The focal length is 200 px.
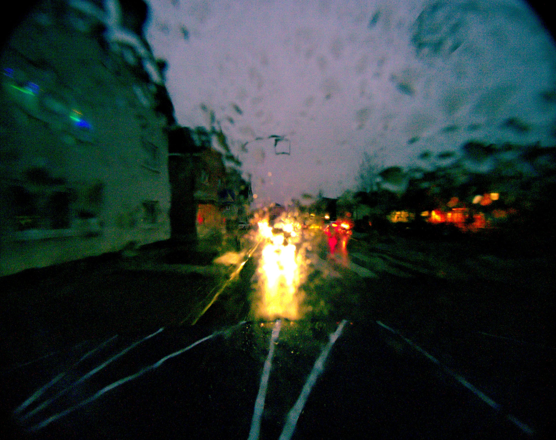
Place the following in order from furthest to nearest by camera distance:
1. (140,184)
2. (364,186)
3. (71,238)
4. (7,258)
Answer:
(364,186) > (140,184) > (71,238) > (7,258)

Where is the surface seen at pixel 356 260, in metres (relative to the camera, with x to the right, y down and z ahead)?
(3.27, 1.61, 8.30)

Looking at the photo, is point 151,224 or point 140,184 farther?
point 151,224

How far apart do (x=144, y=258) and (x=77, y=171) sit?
373cm

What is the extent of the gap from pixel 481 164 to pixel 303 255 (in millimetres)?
31927

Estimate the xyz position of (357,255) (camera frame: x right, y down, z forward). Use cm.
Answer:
(377, 161, 946)

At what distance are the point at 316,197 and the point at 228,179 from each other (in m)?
12.3

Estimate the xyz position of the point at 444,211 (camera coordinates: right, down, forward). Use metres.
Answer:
(13.06, -0.85, 15.37)

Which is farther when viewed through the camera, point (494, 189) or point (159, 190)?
point (494, 189)

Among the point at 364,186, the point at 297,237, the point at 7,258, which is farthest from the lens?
the point at 297,237

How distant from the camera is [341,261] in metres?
8.01

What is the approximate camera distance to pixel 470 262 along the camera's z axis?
718 cm

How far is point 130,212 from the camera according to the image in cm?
771

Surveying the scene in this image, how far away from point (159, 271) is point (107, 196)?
3155 millimetres

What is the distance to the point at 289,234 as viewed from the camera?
15.7m

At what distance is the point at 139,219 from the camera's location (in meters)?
8.27

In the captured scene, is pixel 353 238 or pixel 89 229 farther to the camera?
pixel 353 238

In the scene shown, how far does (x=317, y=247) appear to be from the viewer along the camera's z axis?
12.0m

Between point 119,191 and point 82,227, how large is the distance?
173cm

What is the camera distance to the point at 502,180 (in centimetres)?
2339

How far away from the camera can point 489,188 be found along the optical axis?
25.1 m

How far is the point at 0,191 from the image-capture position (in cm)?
389

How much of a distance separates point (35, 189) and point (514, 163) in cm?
3956
